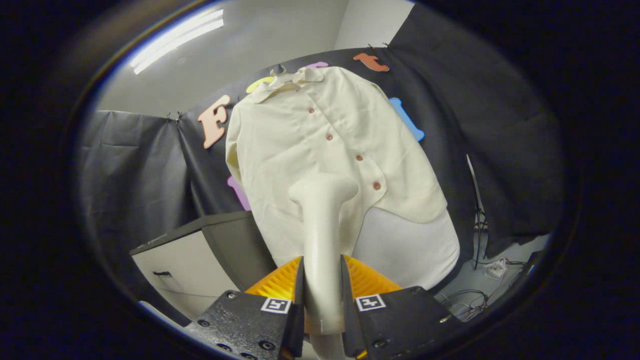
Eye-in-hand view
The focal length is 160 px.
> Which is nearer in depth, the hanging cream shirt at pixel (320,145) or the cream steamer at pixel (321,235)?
The cream steamer
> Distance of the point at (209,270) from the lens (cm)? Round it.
18 cm
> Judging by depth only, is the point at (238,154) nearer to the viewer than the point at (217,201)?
Yes
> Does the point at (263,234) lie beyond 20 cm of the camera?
Yes
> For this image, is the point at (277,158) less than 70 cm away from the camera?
Yes
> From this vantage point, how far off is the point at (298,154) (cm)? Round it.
35 cm
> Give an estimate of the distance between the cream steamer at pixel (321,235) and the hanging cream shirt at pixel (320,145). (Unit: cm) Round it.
25 cm
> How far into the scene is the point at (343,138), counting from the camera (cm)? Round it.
34 cm
